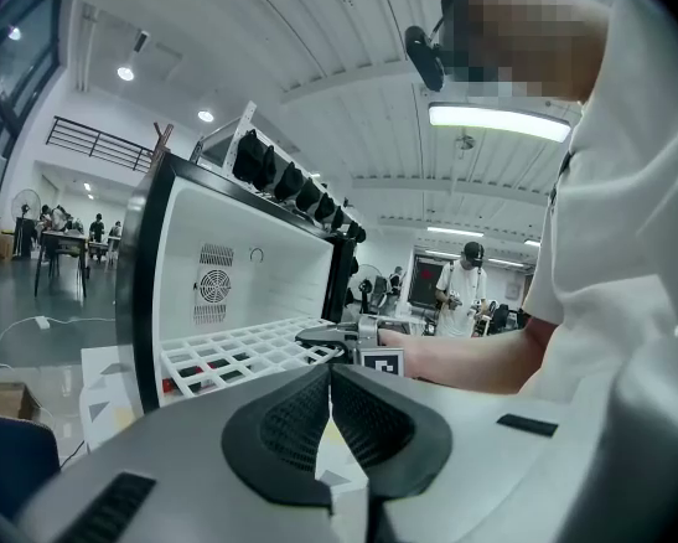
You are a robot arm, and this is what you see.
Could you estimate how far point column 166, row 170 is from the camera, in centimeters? 13.2 centimeters
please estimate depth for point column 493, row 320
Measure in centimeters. 454.6 centimeters
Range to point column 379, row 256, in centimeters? 470.9 centimeters
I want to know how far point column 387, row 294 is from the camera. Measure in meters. 4.729 meters
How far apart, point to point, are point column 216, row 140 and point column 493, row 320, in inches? 267.6 inches
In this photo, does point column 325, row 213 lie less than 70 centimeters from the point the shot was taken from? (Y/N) N
